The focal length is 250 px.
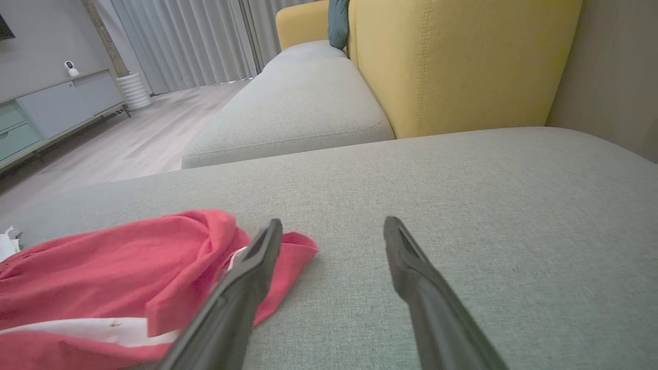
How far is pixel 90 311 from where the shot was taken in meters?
0.197

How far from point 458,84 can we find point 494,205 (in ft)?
1.082

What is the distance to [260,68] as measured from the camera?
11.123 feet

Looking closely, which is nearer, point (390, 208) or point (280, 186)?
point (390, 208)

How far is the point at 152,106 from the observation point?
2966mm

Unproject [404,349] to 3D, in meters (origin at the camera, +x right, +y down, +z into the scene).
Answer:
(0.051, 0.097, 0.169)

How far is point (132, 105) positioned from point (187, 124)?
4.629 ft

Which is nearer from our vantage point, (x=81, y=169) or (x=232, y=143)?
(x=232, y=143)

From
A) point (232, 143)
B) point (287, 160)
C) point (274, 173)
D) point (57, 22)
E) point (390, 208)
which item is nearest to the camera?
point (390, 208)

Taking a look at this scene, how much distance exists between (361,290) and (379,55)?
2.545 feet

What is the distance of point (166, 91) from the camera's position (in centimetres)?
355.9

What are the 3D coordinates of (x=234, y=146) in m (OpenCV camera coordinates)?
(-0.233, -0.147, 0.623)

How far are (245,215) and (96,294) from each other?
0.149 m

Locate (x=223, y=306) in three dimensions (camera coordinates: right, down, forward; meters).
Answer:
(-0.029, 0.027, 0.068)

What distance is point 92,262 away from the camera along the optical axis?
0.745ft

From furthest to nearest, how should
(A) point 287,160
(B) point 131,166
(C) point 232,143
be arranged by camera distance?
(B) point 131,166 > (C) point 232,143 > (A) point 287,160

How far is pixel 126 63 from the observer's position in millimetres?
3010

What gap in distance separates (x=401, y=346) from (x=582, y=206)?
23.5 cm

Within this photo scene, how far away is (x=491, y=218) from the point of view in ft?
0.804

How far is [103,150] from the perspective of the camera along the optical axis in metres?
1.897

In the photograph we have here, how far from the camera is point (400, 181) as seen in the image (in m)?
0.312

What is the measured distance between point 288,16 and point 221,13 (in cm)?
125.6

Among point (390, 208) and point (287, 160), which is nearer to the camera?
point (390, 208)
